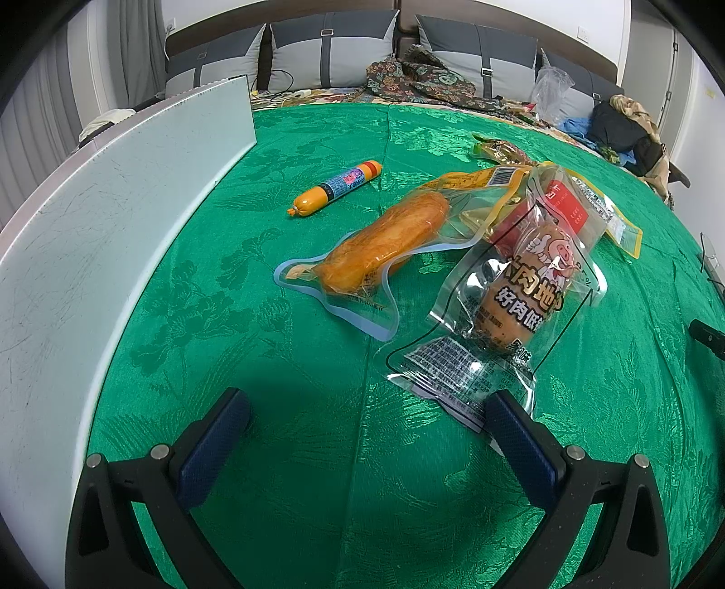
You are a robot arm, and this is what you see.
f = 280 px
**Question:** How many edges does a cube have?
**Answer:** Twelve edges

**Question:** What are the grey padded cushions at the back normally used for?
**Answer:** Leaning or resting against

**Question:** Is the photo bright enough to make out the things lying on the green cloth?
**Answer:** Yes, the scene is well lit and the items on the cloth are easy to see.

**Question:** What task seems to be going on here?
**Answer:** Picking up packaged snacks

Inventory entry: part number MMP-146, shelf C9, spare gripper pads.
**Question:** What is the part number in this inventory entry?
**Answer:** The part number is MMP-146.

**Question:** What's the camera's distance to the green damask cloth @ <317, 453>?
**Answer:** ~10.0cm.

